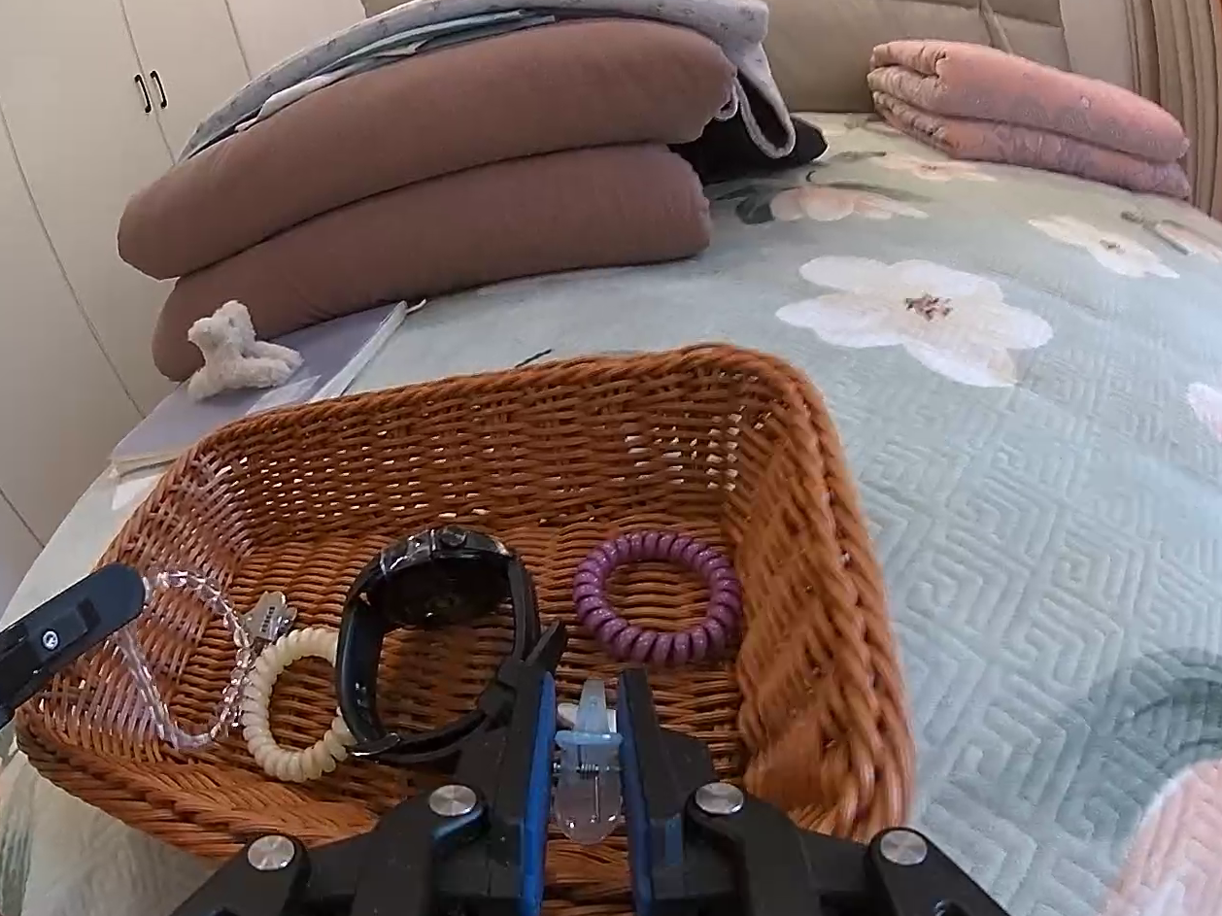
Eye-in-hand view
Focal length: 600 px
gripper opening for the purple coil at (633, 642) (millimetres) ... 51
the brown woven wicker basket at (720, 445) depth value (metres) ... 0.211
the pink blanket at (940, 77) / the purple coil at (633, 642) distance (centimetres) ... 109.6
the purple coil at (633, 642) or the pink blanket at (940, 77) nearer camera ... purple coil
